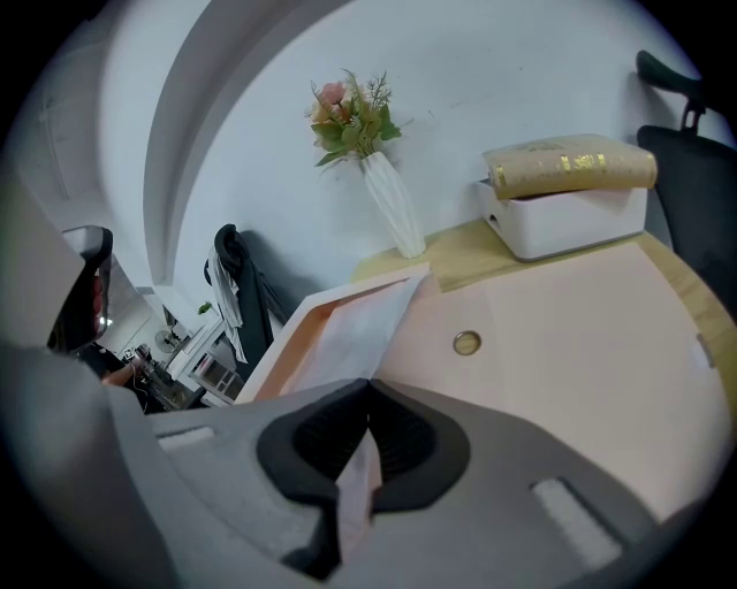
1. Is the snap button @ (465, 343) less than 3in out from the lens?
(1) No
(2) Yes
(1)
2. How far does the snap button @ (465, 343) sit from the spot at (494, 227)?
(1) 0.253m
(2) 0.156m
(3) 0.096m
(1)
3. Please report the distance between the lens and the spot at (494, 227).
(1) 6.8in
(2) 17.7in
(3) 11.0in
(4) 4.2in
(3)
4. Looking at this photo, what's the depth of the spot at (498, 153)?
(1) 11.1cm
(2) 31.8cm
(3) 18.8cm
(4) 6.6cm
(3)
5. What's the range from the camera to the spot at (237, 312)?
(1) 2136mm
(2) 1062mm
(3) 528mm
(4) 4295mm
(3)
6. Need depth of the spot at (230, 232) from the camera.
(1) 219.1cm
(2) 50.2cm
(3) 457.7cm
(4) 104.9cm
(2)
